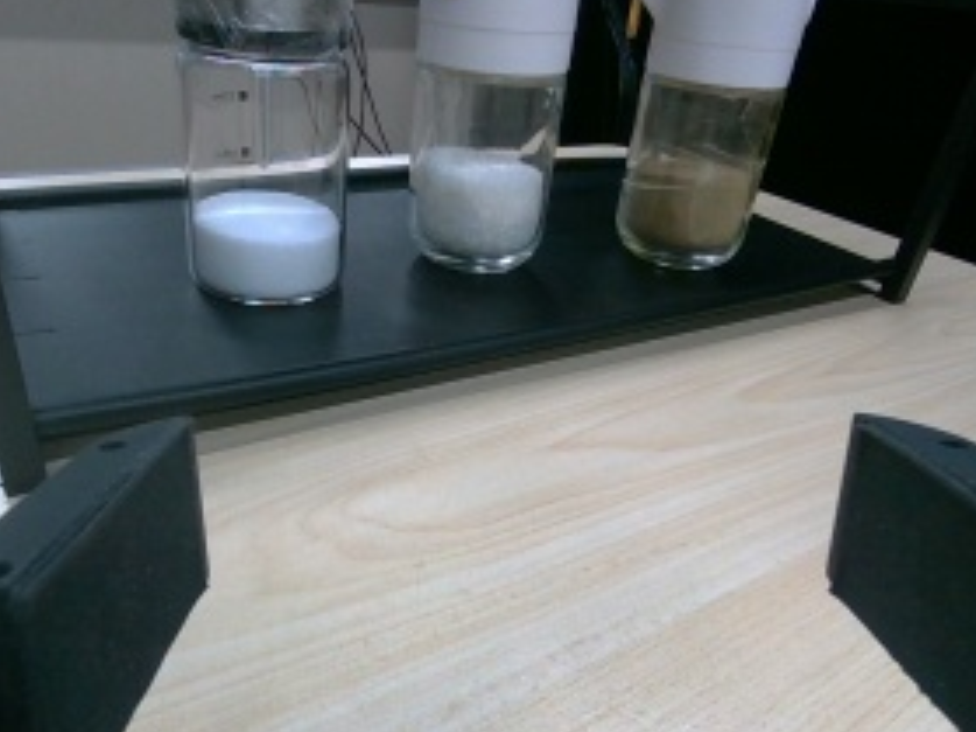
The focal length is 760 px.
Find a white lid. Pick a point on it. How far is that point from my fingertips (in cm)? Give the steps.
Where the fingertips would meet: at (518, 446), depth ~ 11.4 cm
White lid: at (498, 19), depth ~ 26.4 cm
Forward = object depth - fingertip depth = 26.4 - 11.4 = 15.0 cm
Right of the fingertips ~ 0.6 cm
Down from the fingertips ~ -13.9 cm
Distance = sqrt(forward**2 + right**2 + down**2) = sqrt(15.0**2 + 0.6**2 + (-13.9)**2) = 20.5 cm
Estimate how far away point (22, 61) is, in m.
1.348
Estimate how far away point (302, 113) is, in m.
0.247
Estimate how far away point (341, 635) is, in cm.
16.5
